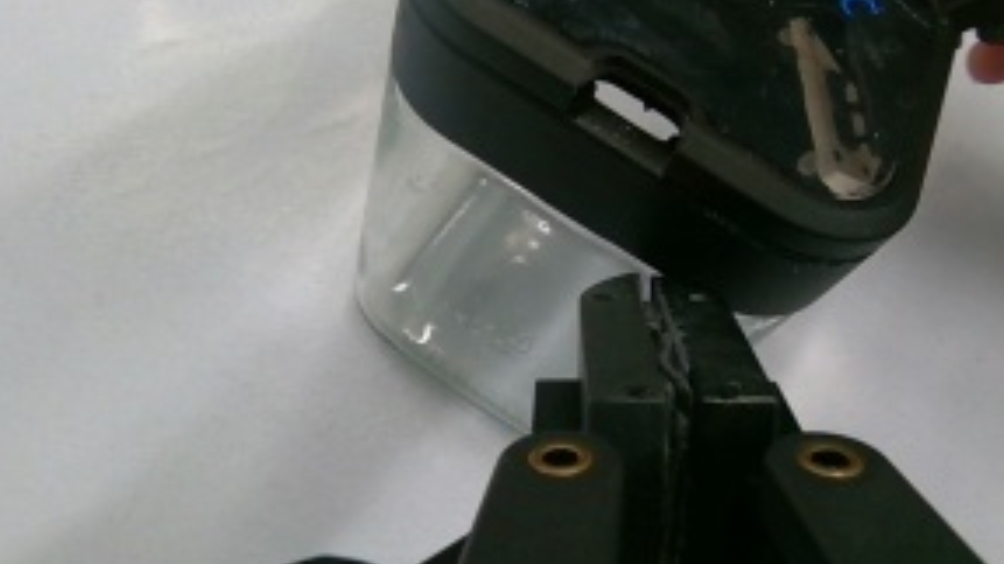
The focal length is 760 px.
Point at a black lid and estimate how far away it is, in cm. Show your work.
Location: (743, 15)
Edges: (397, 26), (929, 145)
Apparent span = sqrt((929 - 397)^2 + (145 - 26)^2) = 545 px
Actual span: about 7.3 cm
Distance = focal length * actual span / apparent span = 760 * 7.3 / 545 = 10.2 cm
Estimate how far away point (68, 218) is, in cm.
15.1
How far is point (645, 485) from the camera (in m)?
0.08
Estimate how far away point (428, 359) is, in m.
0.15
